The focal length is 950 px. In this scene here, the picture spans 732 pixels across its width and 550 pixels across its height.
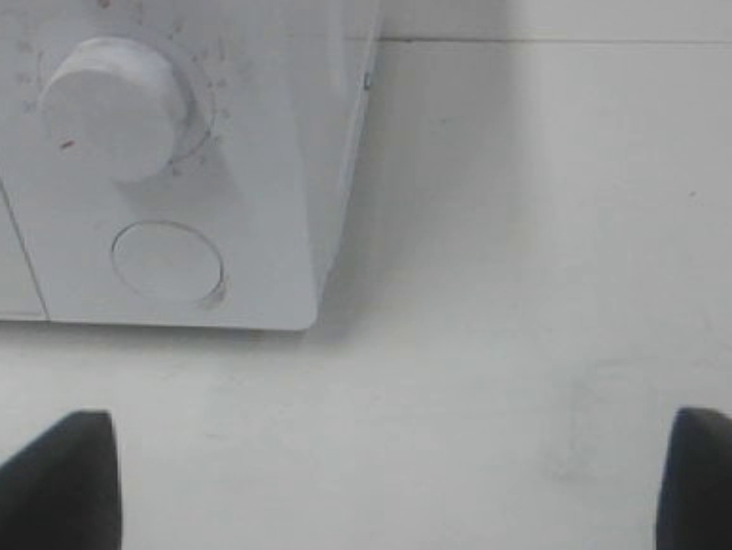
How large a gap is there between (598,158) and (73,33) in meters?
0.252

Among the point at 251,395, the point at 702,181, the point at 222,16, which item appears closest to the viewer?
the point at 222,16

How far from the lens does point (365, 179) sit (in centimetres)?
41.9

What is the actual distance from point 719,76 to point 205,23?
321mm

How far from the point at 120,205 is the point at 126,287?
0.112 ft

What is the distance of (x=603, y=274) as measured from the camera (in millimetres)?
363

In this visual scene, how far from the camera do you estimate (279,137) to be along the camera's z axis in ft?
0.883

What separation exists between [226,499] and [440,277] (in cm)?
12.3

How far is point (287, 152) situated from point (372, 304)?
97mm

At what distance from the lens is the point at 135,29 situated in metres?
0.251

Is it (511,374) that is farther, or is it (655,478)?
(511,374)

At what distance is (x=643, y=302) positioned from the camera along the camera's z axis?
0.349 m

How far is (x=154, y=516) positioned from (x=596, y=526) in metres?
0.129

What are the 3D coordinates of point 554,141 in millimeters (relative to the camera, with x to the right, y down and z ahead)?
(88, -62, 437)

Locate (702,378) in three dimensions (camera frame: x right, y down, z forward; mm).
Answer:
(113, 35, 319)

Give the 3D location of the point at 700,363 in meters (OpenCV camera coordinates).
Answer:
(0.115, 0.030, 0.325)

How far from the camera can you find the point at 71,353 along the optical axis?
1.117ft

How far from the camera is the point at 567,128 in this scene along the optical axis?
0.446 metres

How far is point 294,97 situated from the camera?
263 millimetres

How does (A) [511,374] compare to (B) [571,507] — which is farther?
(A) [511,374]

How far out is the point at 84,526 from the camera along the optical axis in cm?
10.8

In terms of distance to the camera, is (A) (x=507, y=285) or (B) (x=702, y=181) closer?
(A) (x=507, y=285)

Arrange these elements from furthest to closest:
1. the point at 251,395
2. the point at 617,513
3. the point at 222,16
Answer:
the point at 251,395, the point at 617,513, the point at 222,16
